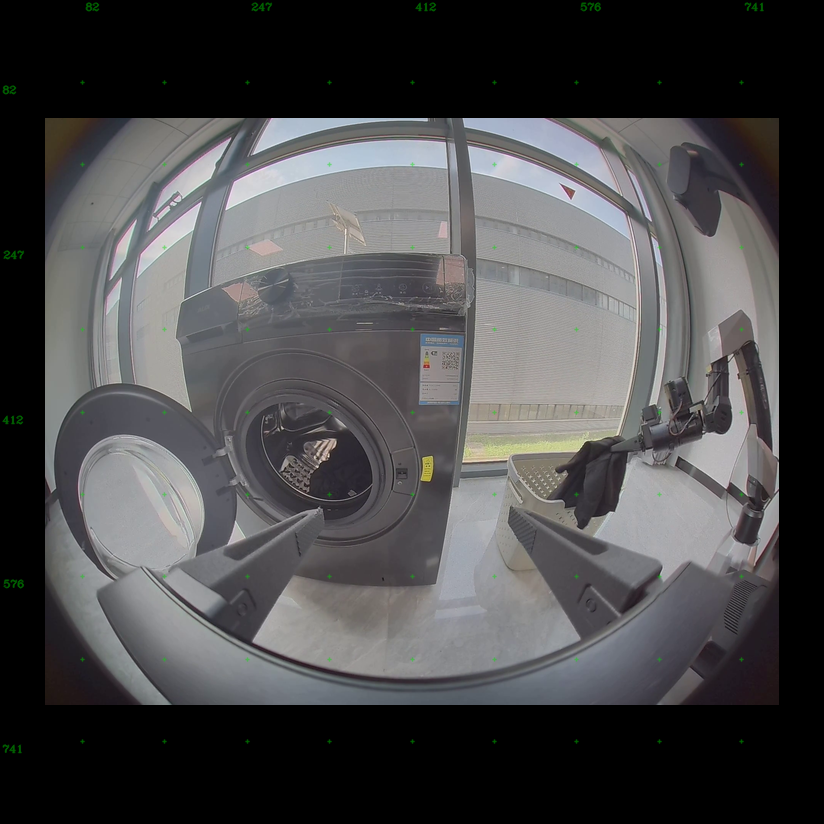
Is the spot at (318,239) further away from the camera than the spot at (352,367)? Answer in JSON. {"answer": true}
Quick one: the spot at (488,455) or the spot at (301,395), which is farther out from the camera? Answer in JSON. {"answer": "spot at (488,455)"}
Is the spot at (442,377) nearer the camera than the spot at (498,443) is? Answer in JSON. {"answer": true}
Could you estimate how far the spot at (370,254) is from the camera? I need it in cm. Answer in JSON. {"answer_cm": 24.9}
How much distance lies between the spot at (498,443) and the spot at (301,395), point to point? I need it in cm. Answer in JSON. {"answer_cm": 105.6}
